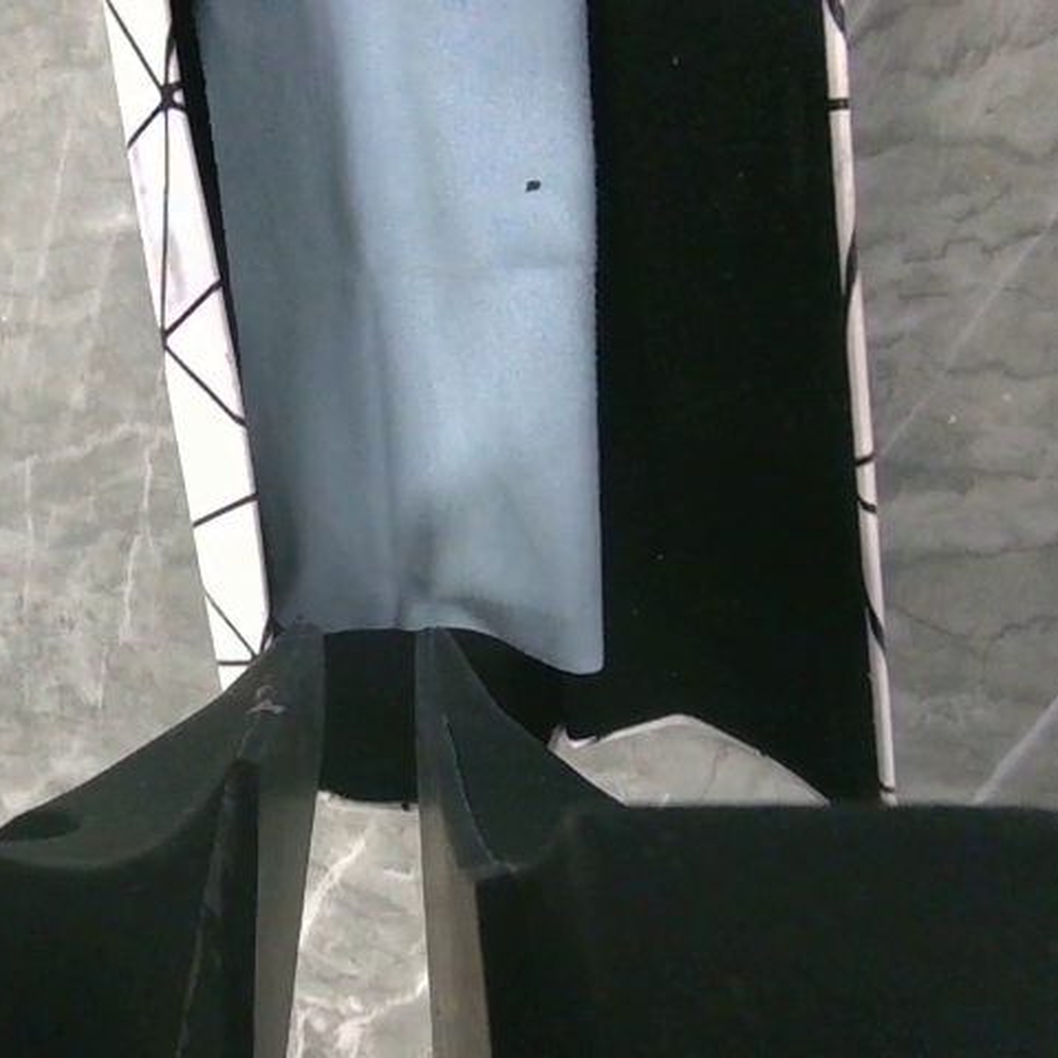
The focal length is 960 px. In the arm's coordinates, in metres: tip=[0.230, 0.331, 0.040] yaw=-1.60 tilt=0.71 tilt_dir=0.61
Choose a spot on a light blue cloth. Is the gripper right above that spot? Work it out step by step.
Light blue cloth: at (400, 109)
Where the gripper would land: (432, 591)
Gap right in the image ≈ -0.006 m
Gap up in the image ≈ 0.079 m
Image right, in the arm's axes = (cos(yaw), sin(yaw)) = (cos(-1.60), sin(-1.60)) = (-0.029, -1.000)
Image up, in the arm's axes = (-sin(yaw), cos(yaw)) = (1.000, -0.029)
Move = gap right · image right + gap up · image up = -0.006 · (-0.029, -1.000) + 0.079 · (1.000, -0.029) = (0.079, 0.004) m
Target = tip + move = (0.230, 0.331) + (0.079, 0.004) = (0.309, 0.335) m
Distance to move = √(0.079² + 0.004²) = 0.079 m
Lined up (within 0.02 m)? 0.079 ≥ 0.02, so no
